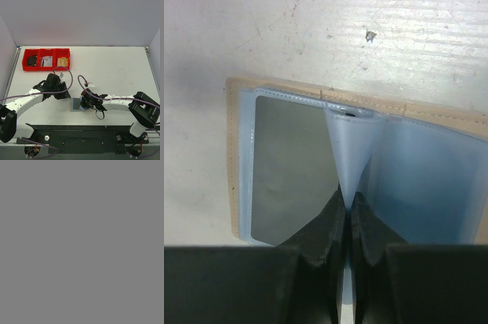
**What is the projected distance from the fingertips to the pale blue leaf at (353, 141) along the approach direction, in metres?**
0.016 meters

